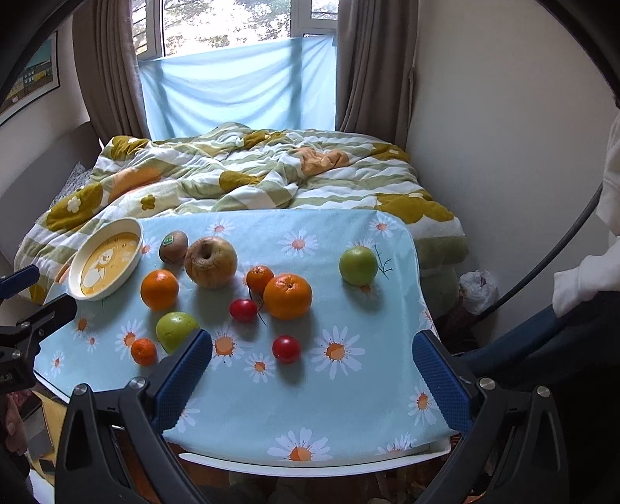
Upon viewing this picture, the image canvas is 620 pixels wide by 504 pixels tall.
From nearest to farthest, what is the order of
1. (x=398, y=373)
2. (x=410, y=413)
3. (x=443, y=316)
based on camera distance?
(x=410, y=413)
(x=398, y=373)
(x=443, y=316)

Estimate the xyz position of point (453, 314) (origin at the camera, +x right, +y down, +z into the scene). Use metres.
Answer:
(0.497, 0.172, 0.706)

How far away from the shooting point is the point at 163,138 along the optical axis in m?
1.31

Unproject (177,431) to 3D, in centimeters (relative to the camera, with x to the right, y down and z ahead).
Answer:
(-15.1, 18.8, 18.8)

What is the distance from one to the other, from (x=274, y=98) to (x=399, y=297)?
58.42 inches

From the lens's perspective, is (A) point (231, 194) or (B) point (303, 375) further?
(A) point (231, 194)

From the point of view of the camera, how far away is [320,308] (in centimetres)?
30.7

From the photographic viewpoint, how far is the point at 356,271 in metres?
0.31

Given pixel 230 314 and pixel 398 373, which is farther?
pixel 230 314

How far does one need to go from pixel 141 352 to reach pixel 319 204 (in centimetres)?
62.8

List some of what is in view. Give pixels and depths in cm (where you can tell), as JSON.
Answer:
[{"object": "tomato", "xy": [285, 349], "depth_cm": 24.4}, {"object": "wall", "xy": [503, 135]}]

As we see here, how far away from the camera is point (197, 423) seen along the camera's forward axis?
200mm

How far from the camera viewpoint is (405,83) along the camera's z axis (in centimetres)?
95.2

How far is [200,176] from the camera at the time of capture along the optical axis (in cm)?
80.4

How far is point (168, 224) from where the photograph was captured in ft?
1.35

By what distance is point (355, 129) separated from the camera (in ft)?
4.20

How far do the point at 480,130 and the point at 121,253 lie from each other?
3.601 feet

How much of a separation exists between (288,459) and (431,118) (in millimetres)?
1304
